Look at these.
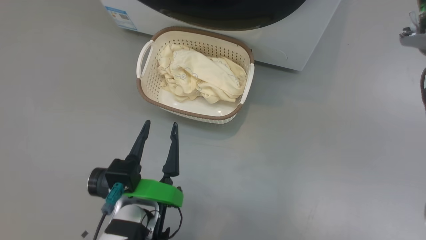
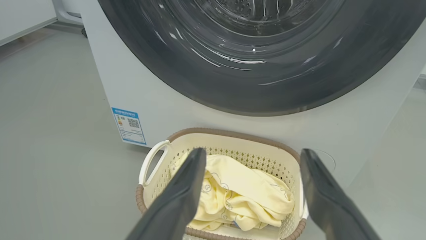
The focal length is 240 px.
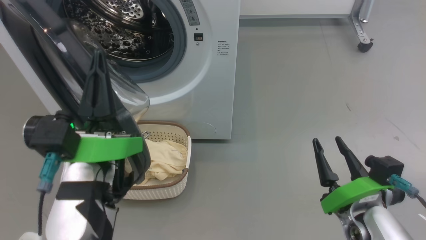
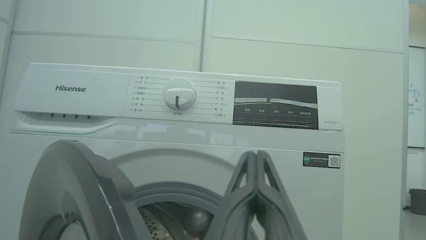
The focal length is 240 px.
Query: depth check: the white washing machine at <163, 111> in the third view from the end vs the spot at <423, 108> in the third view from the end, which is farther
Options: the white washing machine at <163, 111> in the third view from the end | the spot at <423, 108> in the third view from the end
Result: the spot at <423, 108> in the third view from the end
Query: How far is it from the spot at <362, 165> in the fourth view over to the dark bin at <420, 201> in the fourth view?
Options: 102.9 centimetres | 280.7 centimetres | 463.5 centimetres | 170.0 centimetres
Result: 280.7 centimetres
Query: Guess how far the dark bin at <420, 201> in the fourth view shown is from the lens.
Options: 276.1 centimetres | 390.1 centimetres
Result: 276.1 centimetres
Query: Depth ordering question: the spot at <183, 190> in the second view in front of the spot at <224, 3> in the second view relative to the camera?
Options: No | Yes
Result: Yes
